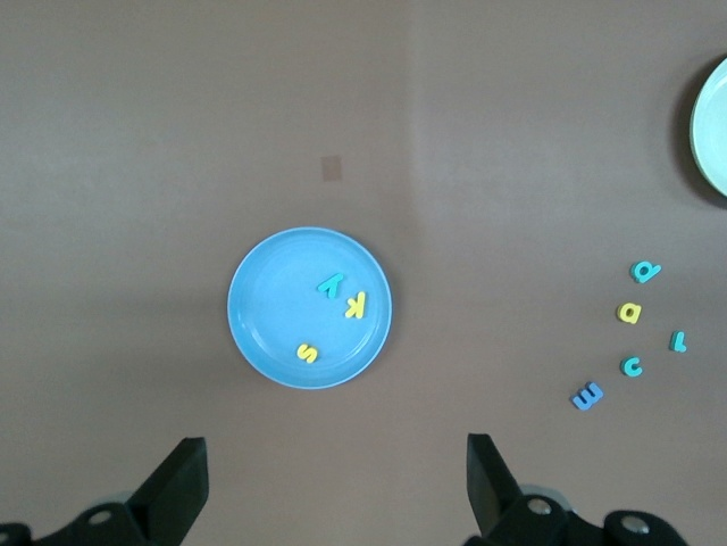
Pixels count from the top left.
Query: What's the forward offset of the blue plate located at 303,324 from the fingertips along the tool axis? Use centimeters. Digits only.
Result: 38.8
Query: how much to nudge the hand left or right for the blue plate located at 303,324
Use centimeters. Digits only. Count left as positive.
Result: +7.0
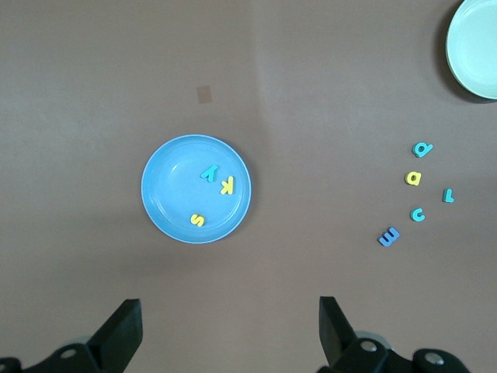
Query: What's the forward offset of the blue plate located at 187,174 from the fingertips along the tool axis? Use centimeters. Digits only.
Result: 39.9
Query: how much to nudge the hand left or right for the blue plate located at 187,174
Use centimeters. Digits only. Use signs: + is left.
Result: +10.7
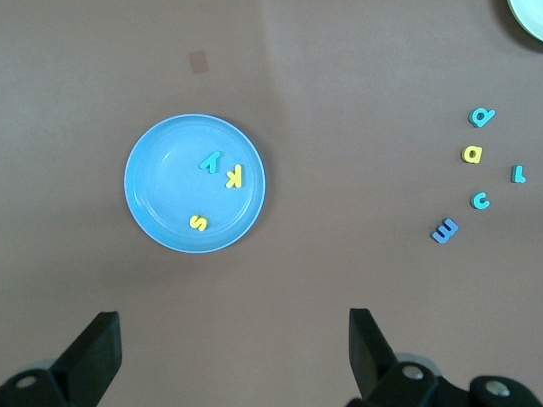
Query: What's the forward offset of the blue plate located at 176,182 from the fingertips along the tool axis? Use centimeters. Digits only.
Result: 40.1
Query: how much to nudge the hand left or right for the blue plate located at 176,182
Use centimeters. Digits only. Count left as positive.
Result: +11.3
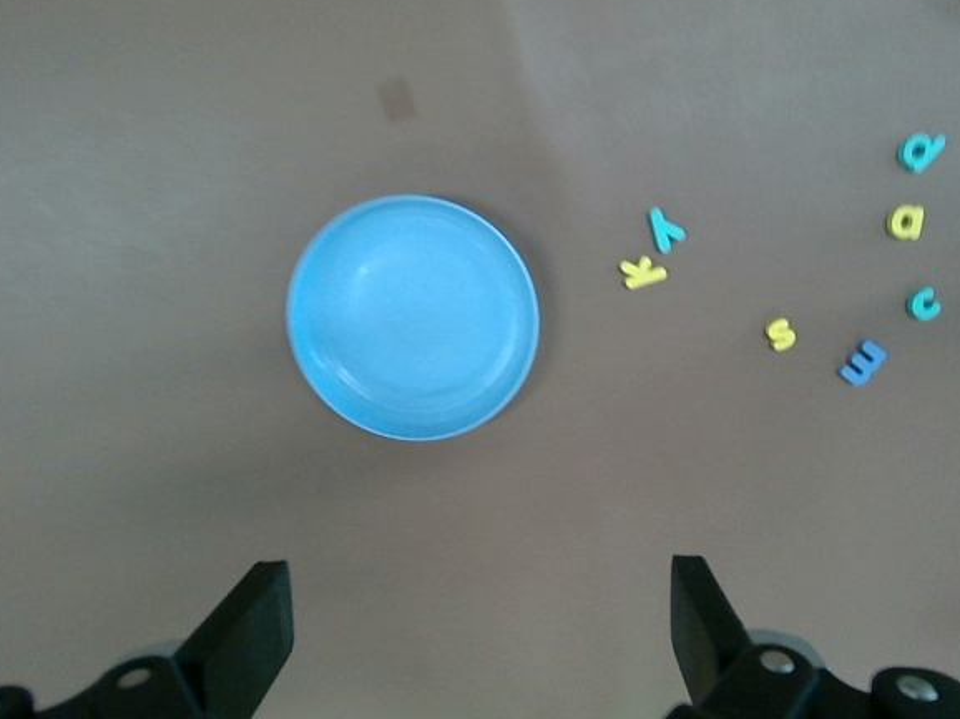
Query: What's the forward offset of the blue plate located at 411,299 from the fingertips along the tool axis? Use centimeters. Digits only.
Result: 36.8
Query: how much to nudge the hand left or right for the blue plate located at 411,299
Use centimeters. Digits only. Count left as positive.
Result: +8.3
